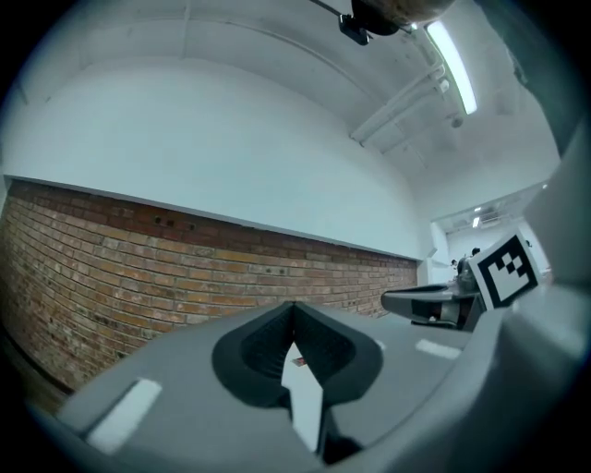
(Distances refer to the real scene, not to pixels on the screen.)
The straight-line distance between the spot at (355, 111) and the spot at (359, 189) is 1.211 m.
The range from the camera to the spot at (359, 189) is 1.158 m.
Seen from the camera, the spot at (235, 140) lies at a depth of 0.669 m.
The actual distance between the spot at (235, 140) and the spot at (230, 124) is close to 0.151 m.
